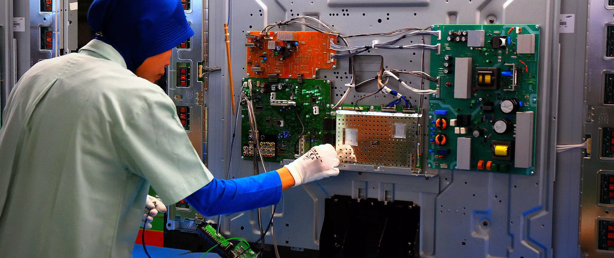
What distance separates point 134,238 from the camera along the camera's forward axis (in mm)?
2215

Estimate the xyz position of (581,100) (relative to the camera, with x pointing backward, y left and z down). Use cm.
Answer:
(-363, -190, -20)

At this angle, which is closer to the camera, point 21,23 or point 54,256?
point 54,256

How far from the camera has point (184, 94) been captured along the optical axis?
4.54m

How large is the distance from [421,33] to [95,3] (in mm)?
2342

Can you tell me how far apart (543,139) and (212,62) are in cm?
267

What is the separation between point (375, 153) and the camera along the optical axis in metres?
4.00

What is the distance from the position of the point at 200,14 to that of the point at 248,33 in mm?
517

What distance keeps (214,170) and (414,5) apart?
217cm

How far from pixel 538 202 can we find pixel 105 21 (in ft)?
10.2

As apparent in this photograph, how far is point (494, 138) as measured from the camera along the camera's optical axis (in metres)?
3.73

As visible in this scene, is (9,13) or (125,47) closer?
(125,47)

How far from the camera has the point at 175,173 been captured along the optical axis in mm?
2070

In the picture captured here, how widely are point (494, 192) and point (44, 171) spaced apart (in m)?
3.06

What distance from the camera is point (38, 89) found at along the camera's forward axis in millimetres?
2008

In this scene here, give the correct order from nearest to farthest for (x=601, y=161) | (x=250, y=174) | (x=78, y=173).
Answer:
(x=78, y=173) < (x=601, y=161) < (x=250, y=174)

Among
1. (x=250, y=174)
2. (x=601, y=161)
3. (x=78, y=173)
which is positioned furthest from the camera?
(x=250, y=174)

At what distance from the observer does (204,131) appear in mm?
4555

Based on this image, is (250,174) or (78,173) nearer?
(78,173)

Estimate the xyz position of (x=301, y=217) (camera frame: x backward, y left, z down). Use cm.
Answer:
(-439, 5, 74)

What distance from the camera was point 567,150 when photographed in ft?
12.1

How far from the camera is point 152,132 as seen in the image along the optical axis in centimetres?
200

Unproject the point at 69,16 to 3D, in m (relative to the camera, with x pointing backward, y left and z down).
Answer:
(-4.79, 2.17, -1.03)
